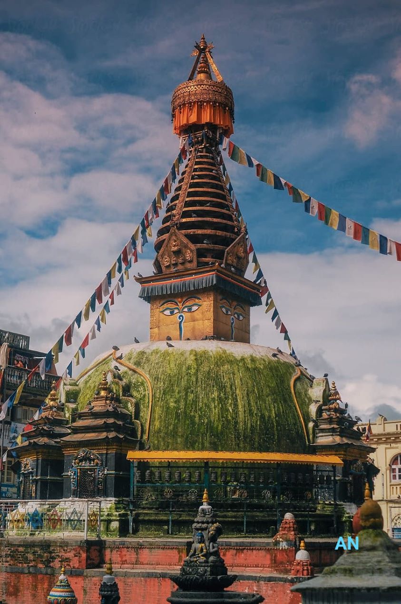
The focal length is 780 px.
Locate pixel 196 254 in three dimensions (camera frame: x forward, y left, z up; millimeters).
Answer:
(32625, 160, 2000)

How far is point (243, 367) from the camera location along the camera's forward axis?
1131 inches

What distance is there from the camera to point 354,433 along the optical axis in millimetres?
29406

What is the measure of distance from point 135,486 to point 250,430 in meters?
4.41

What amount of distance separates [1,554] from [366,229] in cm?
1590

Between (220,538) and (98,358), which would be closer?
(220,538)

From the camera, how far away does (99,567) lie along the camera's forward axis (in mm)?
23312

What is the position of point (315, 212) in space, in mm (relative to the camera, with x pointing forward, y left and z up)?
(28750, -4247, 3295)

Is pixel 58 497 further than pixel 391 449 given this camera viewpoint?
No

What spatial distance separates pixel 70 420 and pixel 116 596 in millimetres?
14072

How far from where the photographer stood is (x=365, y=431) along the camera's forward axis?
168 feet

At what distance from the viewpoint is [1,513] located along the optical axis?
2623 centimetres

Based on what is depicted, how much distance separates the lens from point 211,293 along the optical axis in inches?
1254

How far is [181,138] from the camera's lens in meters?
37.0

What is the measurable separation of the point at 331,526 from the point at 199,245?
1273 centimetres

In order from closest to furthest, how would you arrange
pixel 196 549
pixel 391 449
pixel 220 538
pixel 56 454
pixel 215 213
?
pixel 196 549 → pixel 220 538 → pixel 56 454 → pixel 215 213 → pixel 391 449

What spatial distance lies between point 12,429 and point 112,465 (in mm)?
26134

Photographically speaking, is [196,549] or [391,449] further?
[391,449]

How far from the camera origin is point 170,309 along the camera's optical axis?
32.6m

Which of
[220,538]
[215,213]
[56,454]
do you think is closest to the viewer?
[220,538]

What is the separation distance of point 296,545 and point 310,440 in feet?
22.8

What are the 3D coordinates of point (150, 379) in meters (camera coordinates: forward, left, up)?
(28.58, 1.84, -2.86)

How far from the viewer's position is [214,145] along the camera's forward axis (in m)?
36.7
